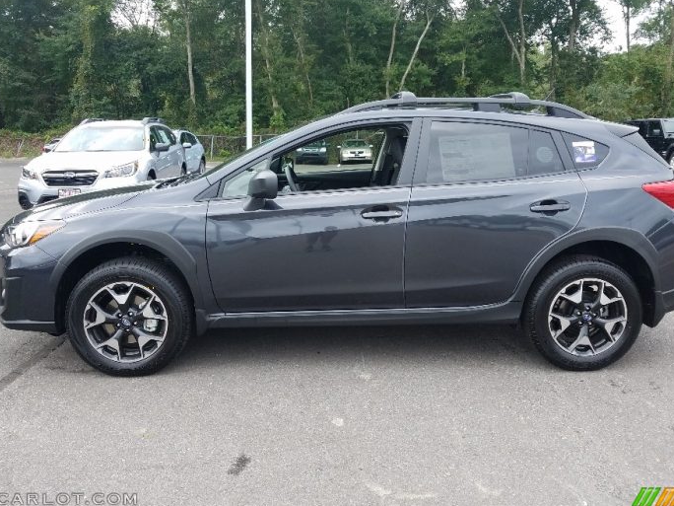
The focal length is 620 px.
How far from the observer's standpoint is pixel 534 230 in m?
4.02

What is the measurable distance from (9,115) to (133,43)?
30.9 feet

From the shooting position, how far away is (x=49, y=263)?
3971 mm

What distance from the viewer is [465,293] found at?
4098mm

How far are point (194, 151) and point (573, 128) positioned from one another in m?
13.1

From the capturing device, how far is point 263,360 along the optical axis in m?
4.40

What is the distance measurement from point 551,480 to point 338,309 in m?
1.69

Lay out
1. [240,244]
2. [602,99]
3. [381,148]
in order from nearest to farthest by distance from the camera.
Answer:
[240,244] → [381,148] → [602,99]

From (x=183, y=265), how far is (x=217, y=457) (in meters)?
1.33

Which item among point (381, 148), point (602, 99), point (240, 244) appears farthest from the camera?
point (602, 99)

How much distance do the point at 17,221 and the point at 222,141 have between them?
30.8 metres

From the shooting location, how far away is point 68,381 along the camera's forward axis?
4038mm

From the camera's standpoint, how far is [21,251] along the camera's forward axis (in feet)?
13.2

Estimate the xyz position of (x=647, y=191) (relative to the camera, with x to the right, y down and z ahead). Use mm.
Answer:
(2056, -405, 4103)

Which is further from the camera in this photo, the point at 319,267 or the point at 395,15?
the point at 395,15

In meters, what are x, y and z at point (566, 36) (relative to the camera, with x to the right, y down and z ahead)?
(16.80, -15.83, 45.23)

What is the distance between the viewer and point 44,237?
13.2 feet

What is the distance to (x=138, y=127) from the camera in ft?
38.5

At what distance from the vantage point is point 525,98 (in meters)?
4.54

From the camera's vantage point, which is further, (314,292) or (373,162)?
(373,162)

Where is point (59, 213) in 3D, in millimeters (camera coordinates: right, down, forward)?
(-1829, -261, 4113)

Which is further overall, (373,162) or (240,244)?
(373,162)

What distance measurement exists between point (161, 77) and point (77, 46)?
19.1ft
